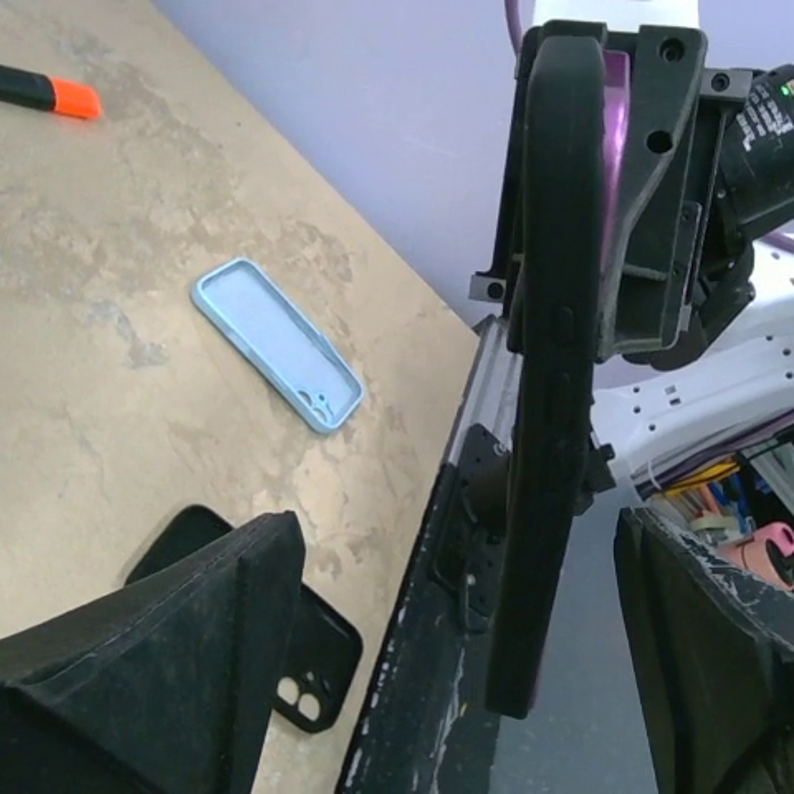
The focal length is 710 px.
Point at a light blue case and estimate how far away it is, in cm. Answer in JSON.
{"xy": [242, 301], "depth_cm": 55.9}
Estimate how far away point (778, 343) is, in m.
0.54
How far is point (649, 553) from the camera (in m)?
0.13
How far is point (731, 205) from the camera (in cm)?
30.8
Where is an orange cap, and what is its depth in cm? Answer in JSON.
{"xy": [76, 98], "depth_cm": 51.4}
